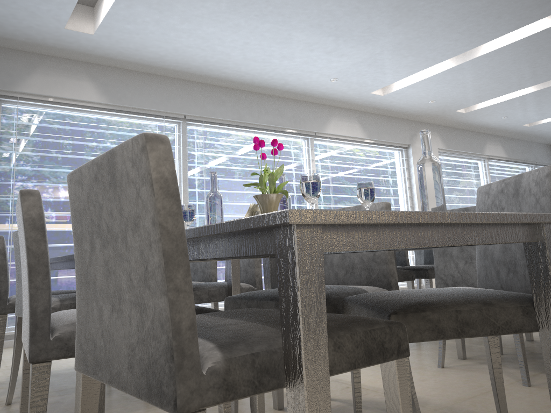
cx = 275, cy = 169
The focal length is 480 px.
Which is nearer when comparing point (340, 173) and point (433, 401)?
point (433, 401)

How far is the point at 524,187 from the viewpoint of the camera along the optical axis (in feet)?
4.04

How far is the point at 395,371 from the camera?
0.85 m

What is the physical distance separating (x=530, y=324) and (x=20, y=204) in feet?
3.83

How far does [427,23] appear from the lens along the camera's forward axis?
4.13m

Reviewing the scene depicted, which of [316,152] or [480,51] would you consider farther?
[316,152]

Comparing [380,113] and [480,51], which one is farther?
[380,113]

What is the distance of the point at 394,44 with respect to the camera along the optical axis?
177 inches

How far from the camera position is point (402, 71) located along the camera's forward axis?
17.0 feet

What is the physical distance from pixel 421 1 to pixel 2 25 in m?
3.31

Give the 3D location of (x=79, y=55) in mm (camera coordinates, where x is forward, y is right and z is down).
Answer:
(4356, -1791, -1044)

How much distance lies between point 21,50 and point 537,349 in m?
4.50

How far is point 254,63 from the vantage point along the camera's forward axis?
4.76m

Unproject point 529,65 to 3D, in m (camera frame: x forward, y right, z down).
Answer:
(5.22, 2.79, -1.13)

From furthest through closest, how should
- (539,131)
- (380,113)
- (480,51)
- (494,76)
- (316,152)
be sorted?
(539,131), (380,113), (316,152), (494,76), (480,51)

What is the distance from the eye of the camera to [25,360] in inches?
52.3

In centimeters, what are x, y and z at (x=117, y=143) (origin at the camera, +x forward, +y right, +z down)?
(470, -156, -25)

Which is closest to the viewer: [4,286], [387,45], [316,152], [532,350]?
[4,286]

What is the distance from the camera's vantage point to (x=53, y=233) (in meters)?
4.23

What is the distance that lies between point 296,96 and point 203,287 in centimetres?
384

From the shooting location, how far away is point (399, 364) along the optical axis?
2.81ft

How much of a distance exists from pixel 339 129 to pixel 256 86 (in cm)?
142

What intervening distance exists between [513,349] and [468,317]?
2007mm
